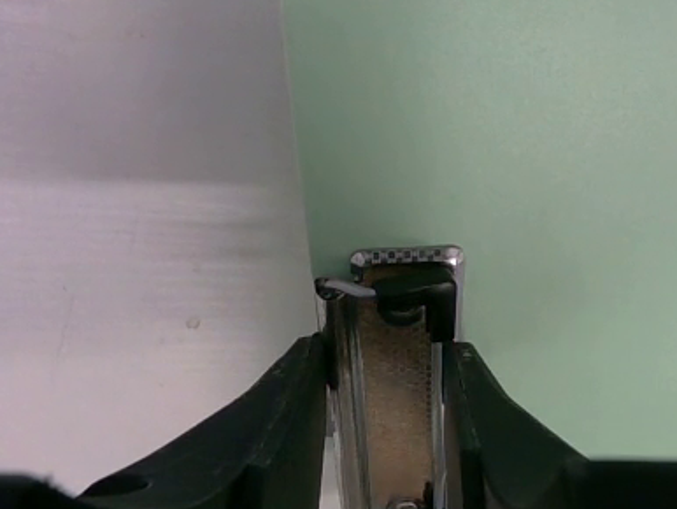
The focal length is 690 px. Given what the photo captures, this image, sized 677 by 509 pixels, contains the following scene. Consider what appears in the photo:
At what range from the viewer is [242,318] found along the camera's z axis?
0.21 m

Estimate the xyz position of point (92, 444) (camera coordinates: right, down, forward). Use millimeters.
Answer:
(-79, 62, 230)

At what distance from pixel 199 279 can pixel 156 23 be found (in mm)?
72

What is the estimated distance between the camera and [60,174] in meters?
0.17

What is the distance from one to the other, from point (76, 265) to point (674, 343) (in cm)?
15.5

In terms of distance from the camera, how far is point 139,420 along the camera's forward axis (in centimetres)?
22.6

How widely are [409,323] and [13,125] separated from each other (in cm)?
9.7

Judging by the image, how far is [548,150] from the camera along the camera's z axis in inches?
5.42

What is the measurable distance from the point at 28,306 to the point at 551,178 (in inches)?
5.44

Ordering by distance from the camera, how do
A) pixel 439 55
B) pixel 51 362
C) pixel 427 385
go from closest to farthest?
1. pixel 439 55
2. pixel 427 385
3. pixel 51 362

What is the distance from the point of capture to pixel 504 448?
81 mm

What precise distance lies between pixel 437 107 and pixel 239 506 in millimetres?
89

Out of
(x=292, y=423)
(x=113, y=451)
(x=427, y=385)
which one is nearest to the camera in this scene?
(x=292, y=423)

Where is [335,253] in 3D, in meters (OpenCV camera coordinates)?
(0.000, 0.000, 0.150)

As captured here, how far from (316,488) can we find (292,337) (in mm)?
102

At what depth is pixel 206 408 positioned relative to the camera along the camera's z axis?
230mm

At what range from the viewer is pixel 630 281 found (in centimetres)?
15.5

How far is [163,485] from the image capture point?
72 mm

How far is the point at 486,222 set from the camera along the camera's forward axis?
0.15 metres

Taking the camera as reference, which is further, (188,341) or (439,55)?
(188,341)

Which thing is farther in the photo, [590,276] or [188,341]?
[188,341]

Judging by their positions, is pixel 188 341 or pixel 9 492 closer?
pixel 9 492

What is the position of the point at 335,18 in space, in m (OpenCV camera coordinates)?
(0.000, -0.044, 0.130)
